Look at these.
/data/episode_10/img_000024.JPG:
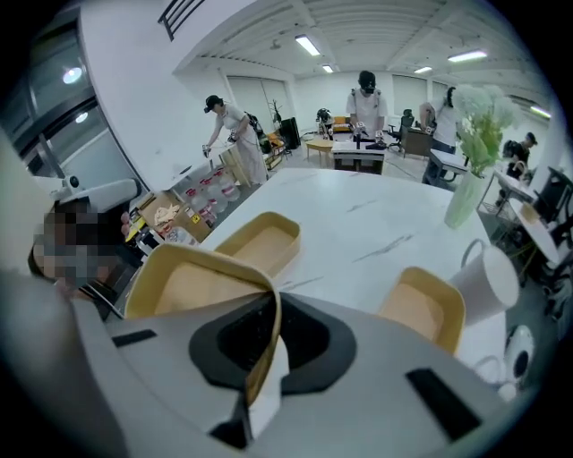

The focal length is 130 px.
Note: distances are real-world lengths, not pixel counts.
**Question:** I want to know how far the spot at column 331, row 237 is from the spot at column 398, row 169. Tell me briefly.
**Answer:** Around 3.25 meters, point to point.

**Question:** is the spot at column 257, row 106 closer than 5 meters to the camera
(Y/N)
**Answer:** Y.

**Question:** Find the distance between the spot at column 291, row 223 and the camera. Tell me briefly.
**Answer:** About 0.26 meters from the camera.

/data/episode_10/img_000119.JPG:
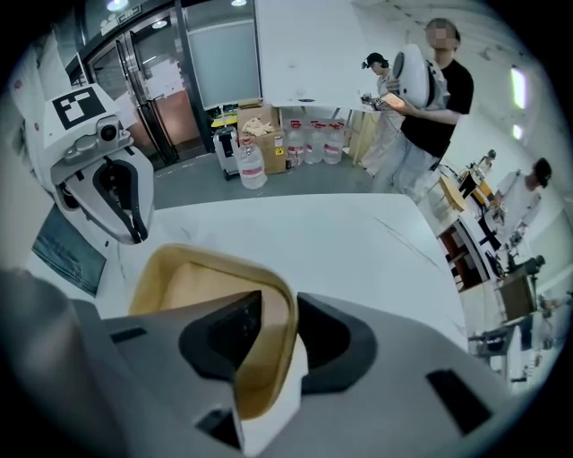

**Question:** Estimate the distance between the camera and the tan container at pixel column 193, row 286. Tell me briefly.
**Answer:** Estimated at 0.13 meters.

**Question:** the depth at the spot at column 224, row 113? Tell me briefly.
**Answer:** Approximately 1.65 meters.

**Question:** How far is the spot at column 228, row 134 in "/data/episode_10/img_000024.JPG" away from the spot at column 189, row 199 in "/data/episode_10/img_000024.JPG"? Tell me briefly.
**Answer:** Best guess: 1.69 meters.

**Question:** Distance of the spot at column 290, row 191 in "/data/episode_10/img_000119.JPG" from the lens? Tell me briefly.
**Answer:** 1.40 meters or so.

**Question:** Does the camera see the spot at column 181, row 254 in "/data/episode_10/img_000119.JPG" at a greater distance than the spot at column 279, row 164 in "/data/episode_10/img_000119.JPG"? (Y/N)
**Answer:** N.

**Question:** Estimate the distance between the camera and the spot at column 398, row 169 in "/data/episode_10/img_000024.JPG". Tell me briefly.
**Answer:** Around 2.12 meters.

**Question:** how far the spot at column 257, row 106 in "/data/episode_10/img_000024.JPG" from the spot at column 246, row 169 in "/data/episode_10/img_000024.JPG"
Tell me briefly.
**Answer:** The distance is about 2.53 meters.

